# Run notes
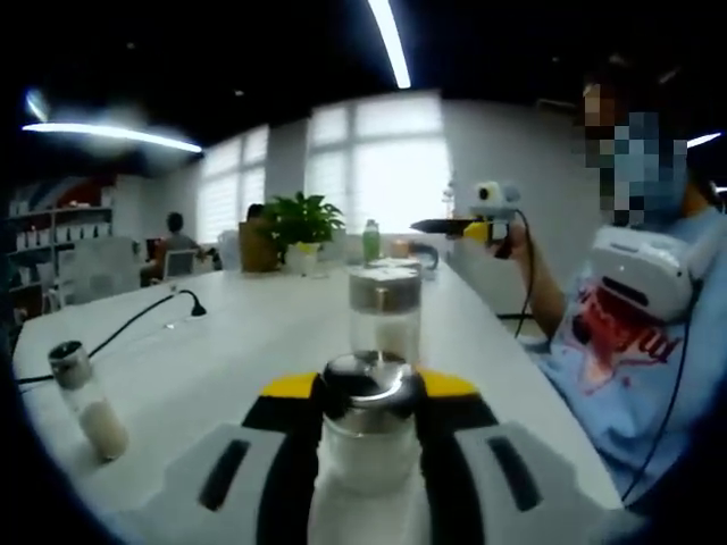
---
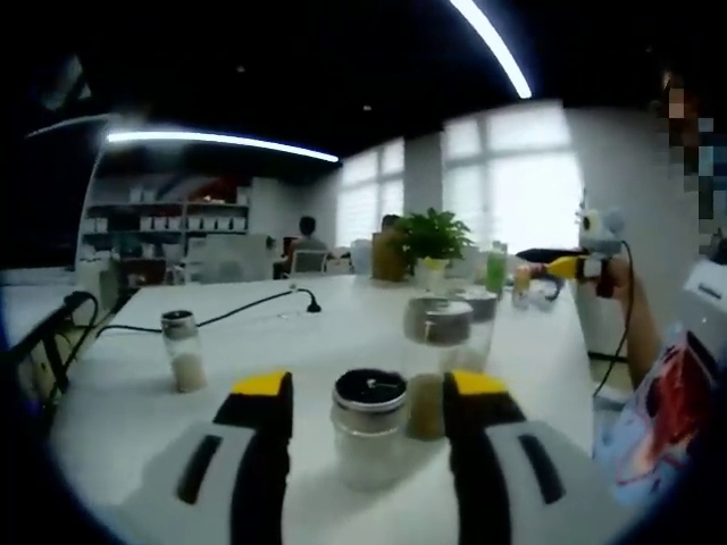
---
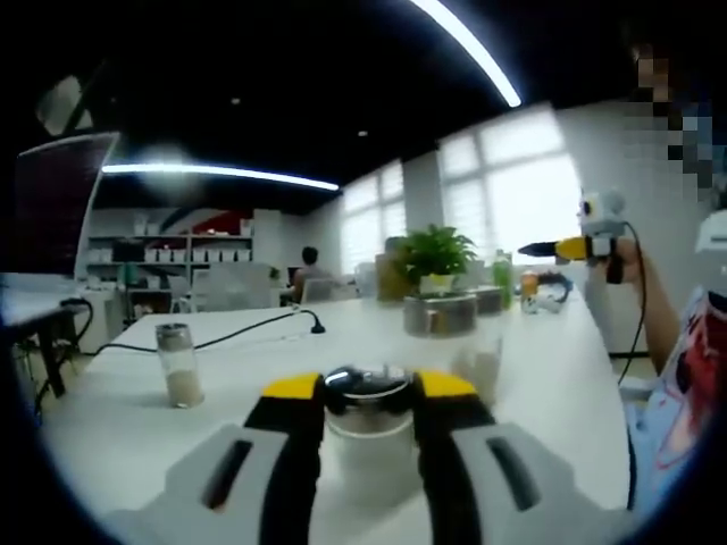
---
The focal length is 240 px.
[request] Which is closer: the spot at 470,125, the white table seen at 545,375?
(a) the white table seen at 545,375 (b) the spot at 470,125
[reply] (a)
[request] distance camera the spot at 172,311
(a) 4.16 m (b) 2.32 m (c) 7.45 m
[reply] (b)
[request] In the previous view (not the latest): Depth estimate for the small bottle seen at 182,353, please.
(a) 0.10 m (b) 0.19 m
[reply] (b)
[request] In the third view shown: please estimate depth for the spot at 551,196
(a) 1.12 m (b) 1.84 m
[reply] (b)
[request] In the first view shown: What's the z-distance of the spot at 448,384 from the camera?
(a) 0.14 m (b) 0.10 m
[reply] (b)
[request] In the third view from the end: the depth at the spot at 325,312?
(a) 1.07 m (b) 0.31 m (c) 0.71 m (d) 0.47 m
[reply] (d)
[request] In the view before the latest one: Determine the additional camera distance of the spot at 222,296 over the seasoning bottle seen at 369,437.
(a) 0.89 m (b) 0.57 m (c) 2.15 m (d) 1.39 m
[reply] (b)
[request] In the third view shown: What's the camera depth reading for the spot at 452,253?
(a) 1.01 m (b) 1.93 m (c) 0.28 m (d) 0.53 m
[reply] (a)
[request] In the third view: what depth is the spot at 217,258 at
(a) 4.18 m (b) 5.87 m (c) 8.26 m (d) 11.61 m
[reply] (a)
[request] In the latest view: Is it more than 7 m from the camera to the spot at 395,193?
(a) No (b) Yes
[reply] (a)
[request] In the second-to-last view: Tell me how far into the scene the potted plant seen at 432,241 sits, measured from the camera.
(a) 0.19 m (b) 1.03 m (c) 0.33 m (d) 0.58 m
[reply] (b)
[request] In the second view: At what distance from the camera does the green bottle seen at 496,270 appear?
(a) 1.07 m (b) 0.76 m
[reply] (b)
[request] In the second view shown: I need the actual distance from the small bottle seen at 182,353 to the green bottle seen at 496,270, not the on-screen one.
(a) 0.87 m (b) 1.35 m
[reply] (a)
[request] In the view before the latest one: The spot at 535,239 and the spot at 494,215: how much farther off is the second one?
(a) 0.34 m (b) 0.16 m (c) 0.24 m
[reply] (a)
